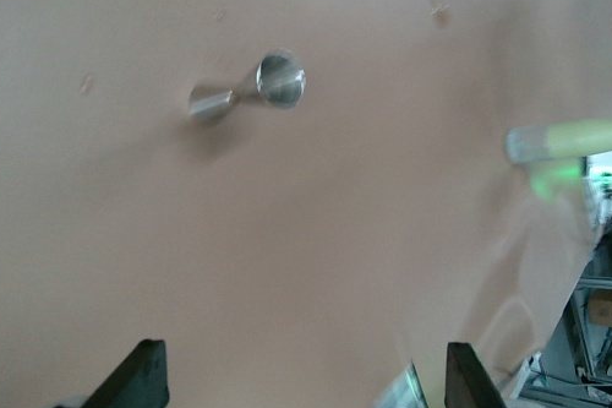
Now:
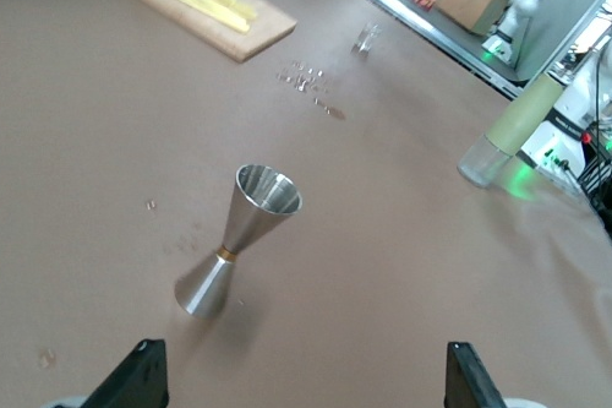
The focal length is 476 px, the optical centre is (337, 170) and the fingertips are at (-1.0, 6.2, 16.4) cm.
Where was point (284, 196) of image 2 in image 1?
[292, 93]
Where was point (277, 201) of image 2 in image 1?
[284, 93]
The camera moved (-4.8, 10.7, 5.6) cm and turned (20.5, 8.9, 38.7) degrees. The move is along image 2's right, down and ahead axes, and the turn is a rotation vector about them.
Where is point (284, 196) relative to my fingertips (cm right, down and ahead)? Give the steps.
Same point in image 1: (292, 93)
Lens distortion: small
Corrected for the turn = (292, 93) rotated by (-20.5, -8.9, -38.7) degrees = (236, 326)
Disparity in y = 326 - 196 = 130 px
Pixels from centre = 326 - 170 = 156 px
Depth = (focal length × move down - pixels from centre × move ahead) / disparity = (476 × 10.7 - 156 × 5.6) / 130 = (5093.2 - 873.6) / 130 = 4219.6 / 130 = 32.5 cm
Right of the camera = (x - centre x) × depth / focal length = (284 - 337) × 32.5 / 476 = -3.6 cm
Down from the camera = (y - centre y) × depth / focal length = (196 - 170) × 32.5 / 476 = 1.8 cm
From the fingertips = (right, down, depth) - fingertips = (-3.6, 1.8, 32.5) - (-1.0, 6.2, 16.4) = (-2.6, -4.4, 16.1) cm
Is that point where the fingertips would close? no
